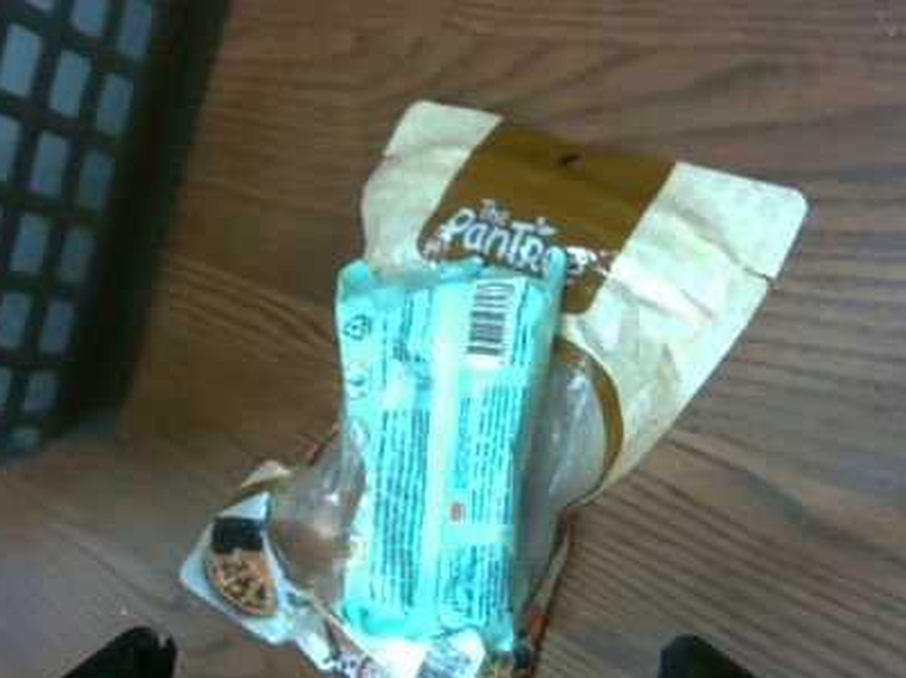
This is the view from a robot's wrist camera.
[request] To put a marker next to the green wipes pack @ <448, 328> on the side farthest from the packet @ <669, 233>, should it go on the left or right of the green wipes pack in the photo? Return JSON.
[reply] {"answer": "left"}
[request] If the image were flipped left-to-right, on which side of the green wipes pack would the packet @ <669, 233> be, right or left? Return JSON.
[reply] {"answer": "left"}
